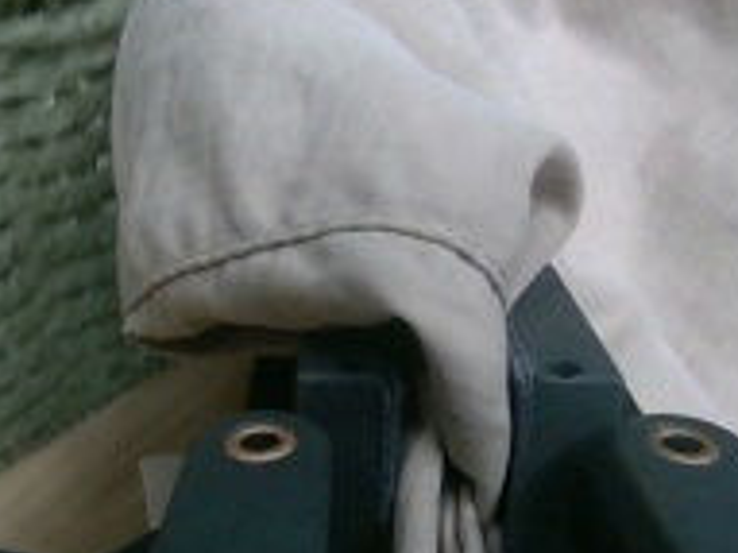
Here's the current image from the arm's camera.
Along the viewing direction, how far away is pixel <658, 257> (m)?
0.173
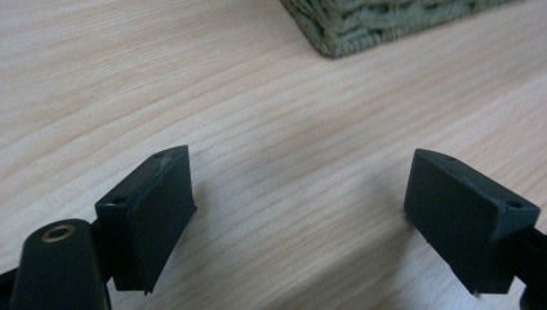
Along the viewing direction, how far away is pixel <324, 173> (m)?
0.109
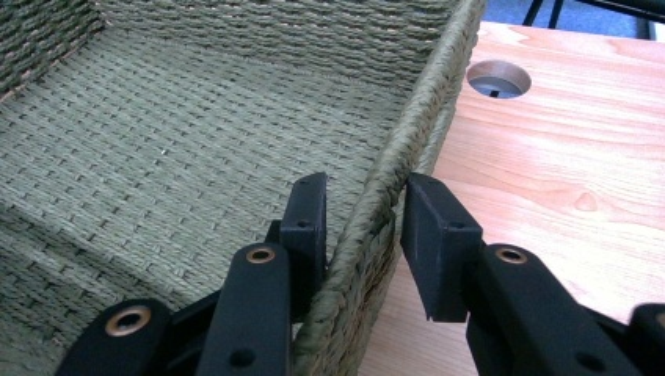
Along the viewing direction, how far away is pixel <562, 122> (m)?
0.242
